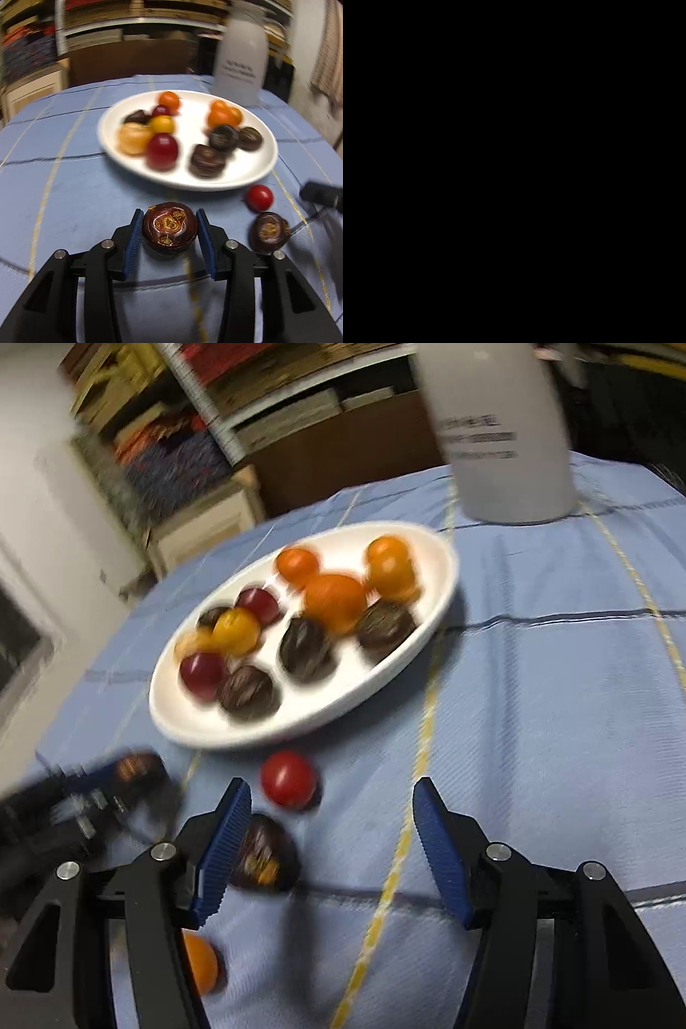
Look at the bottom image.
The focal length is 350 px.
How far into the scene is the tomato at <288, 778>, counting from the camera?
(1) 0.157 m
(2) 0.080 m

1

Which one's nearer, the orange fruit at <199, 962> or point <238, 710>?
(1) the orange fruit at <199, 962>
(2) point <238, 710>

1

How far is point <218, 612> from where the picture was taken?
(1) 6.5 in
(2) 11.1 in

2

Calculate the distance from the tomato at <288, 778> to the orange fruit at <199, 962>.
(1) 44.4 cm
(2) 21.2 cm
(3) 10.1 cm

3

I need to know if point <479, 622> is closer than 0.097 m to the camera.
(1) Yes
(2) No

2

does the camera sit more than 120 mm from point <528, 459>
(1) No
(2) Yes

2

